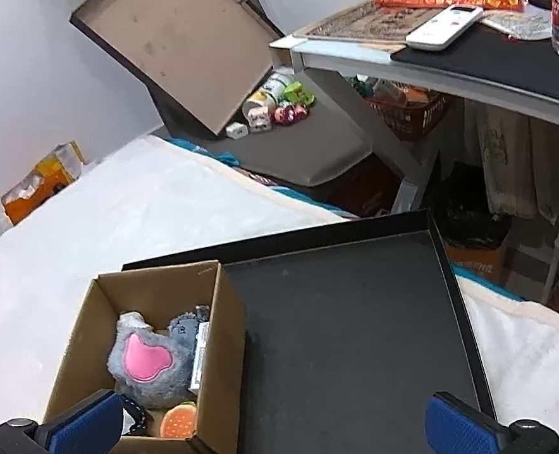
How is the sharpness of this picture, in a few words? Slightly soft and smeared
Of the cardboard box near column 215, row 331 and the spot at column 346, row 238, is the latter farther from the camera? yes
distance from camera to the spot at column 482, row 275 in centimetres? roughly 93.6 cm
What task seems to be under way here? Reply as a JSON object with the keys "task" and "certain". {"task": "moving small items between a cardboard box and a black tray", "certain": false}
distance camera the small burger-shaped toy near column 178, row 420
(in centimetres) roughly 40.8 cm
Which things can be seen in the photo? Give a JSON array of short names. ["blue gripper fingers", "open cardboard box", "grey fluffy toy with a pink patch", "orange round toy", "black tray", "white sheet", "chair", "small toys on the chair", "table", "white handheld device", "basket", "orange packet"]
